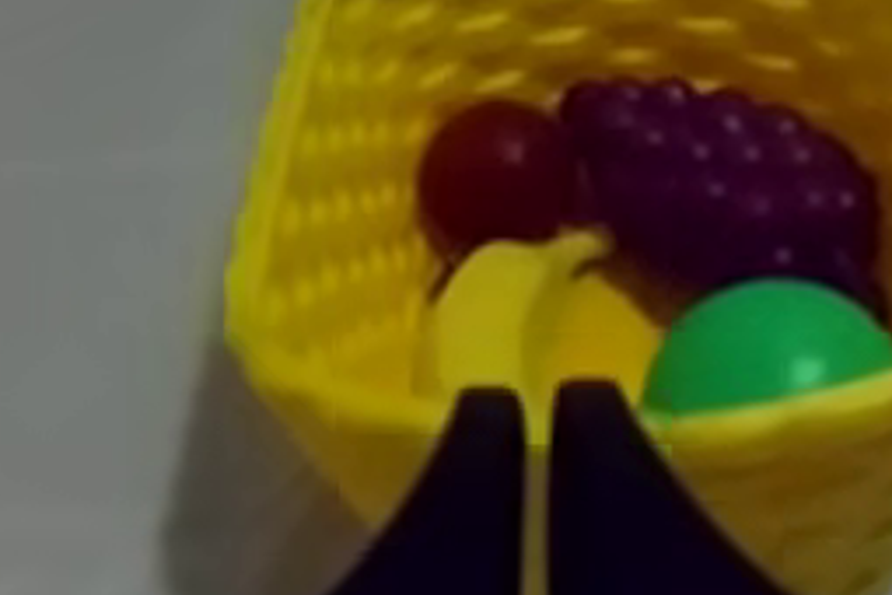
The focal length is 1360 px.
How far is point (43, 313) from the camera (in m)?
0.443
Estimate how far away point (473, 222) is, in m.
0.403
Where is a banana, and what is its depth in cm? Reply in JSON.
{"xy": [512, 313], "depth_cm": 37.8}
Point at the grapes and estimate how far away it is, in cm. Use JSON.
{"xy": [722, 176], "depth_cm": 37.2}
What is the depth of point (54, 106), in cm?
54.3
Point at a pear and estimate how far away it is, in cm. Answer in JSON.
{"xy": [764, 351], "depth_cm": 31.1}
